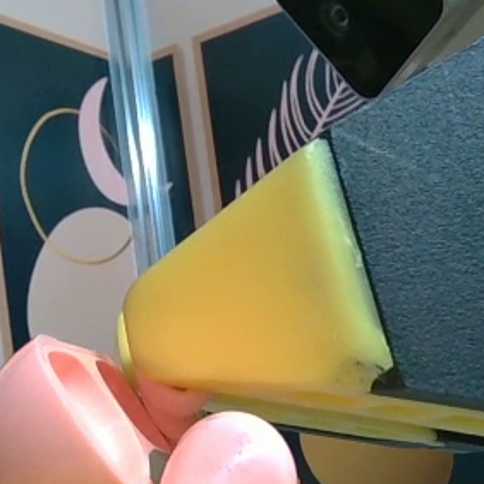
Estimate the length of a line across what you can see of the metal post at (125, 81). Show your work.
Actual size: about 5.5 cm
Opposite edges: (110, 83), (152, 78)
Size in the image = sqrt((152 - 110)^2 + (83 - 78)^2) = 42 px
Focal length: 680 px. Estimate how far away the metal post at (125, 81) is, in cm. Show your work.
Depth = focal length * actual size / size in the image = 680 * 5.5 / 42 = 89.0 cm
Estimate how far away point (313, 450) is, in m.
0.790
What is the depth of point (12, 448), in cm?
7.8
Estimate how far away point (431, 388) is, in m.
0.084
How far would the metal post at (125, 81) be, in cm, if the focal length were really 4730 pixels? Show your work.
Depth = focal length * actual size / size in the image = 4730 * 5.5 / 42 = 619.4 cm
